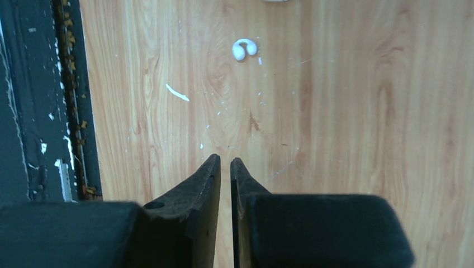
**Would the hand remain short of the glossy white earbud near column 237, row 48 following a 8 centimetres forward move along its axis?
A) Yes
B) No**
A

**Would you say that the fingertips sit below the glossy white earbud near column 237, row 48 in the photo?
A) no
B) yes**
B

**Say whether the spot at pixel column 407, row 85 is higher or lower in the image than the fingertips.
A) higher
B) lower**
A

